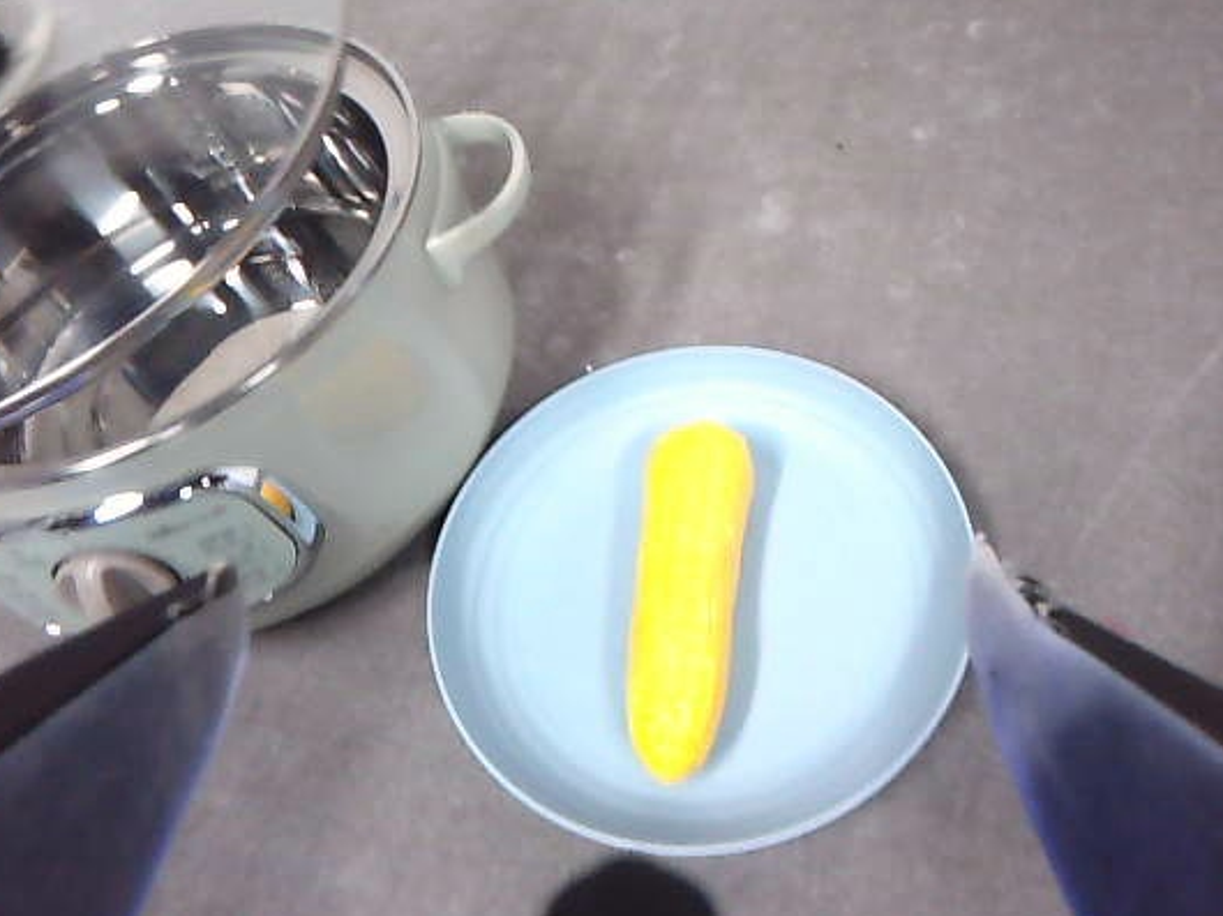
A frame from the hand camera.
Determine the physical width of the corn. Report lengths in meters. 0.037 m
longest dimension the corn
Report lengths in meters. 0.133 m
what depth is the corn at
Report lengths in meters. 0.362 m
